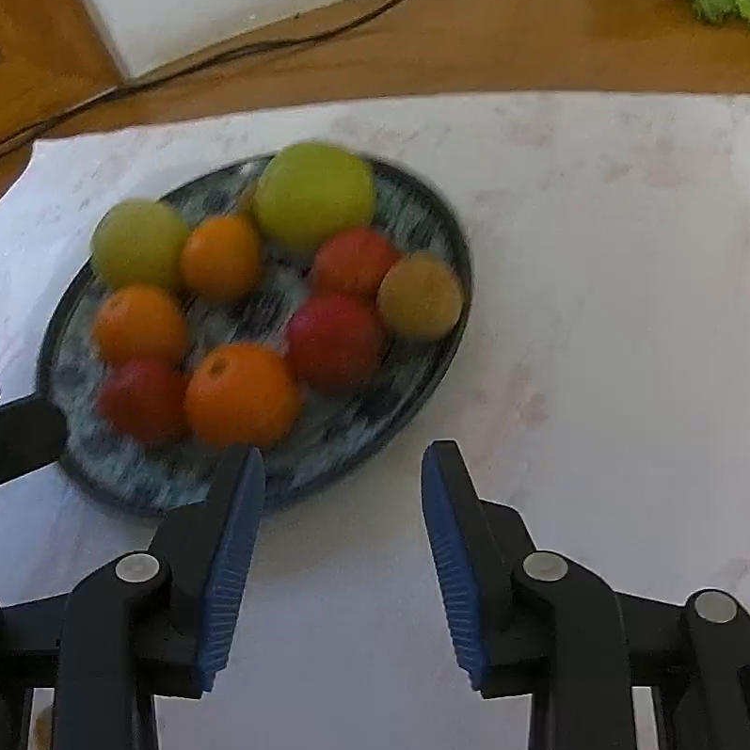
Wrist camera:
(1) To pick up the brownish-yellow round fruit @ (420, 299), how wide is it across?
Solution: I'd estimate 25 mm.
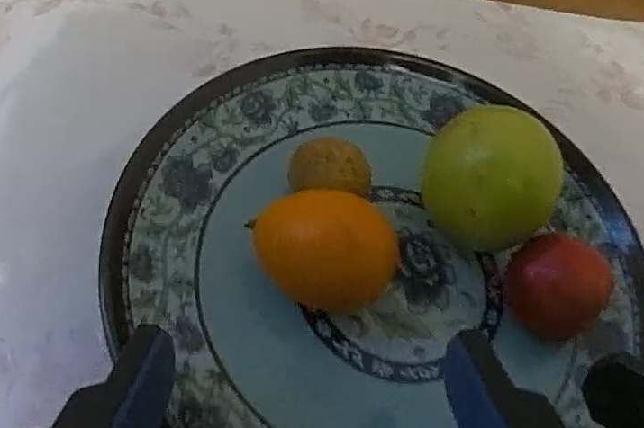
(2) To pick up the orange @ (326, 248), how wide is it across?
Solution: I'd estimate 36 mm.
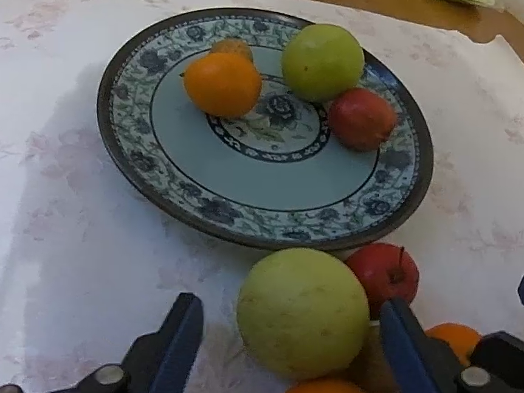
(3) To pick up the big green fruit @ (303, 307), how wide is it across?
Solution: I'd estimate 40 mm.
